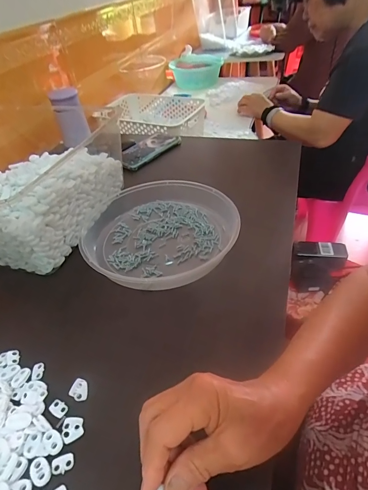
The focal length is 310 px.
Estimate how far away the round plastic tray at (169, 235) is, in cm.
48.3
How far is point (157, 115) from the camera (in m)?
0.928
